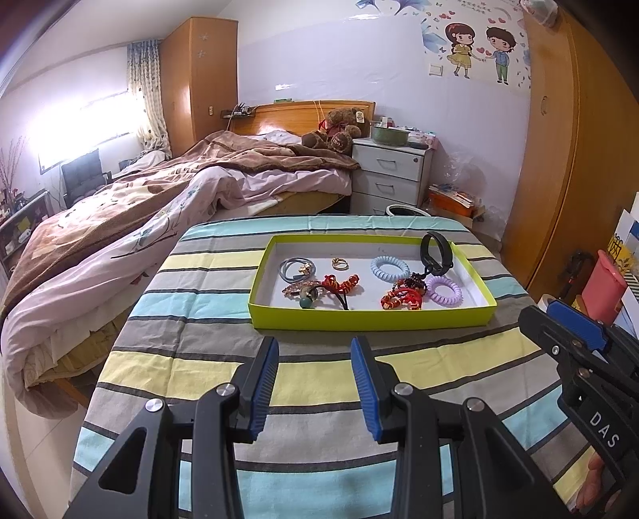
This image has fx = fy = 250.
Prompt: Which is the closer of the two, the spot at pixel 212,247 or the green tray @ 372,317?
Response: The green tray @ 372,317.

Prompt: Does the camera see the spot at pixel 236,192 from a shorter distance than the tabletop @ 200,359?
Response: No.

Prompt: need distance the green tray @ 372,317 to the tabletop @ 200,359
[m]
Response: Approximately 0.18 meters.

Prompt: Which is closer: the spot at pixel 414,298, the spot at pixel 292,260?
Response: The spot at pixel 414,298.

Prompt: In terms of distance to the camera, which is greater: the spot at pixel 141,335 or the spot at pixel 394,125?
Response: The spot at pixel 394,125.

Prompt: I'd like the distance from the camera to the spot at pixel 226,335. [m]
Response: Approximately 0.24 meters.

